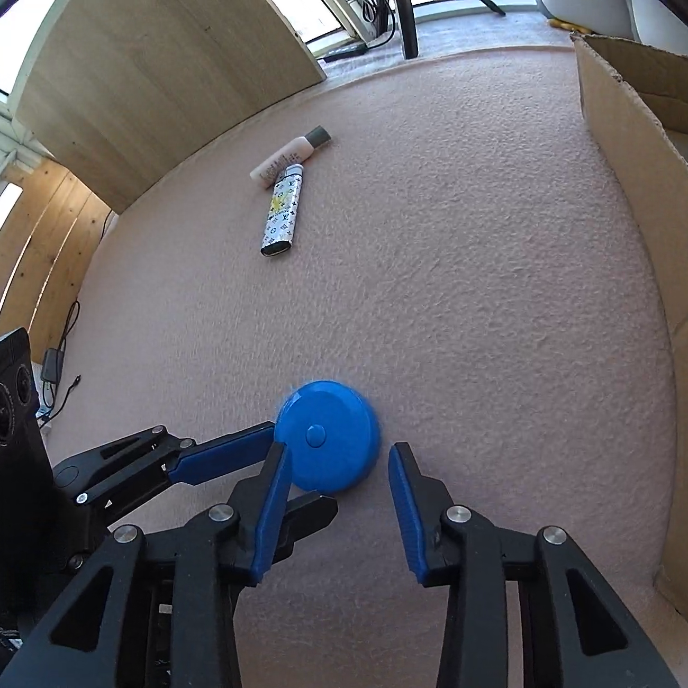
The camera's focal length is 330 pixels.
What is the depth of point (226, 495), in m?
0.171
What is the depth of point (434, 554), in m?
0.067
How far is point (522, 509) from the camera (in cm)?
10.0
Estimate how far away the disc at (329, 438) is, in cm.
14.0
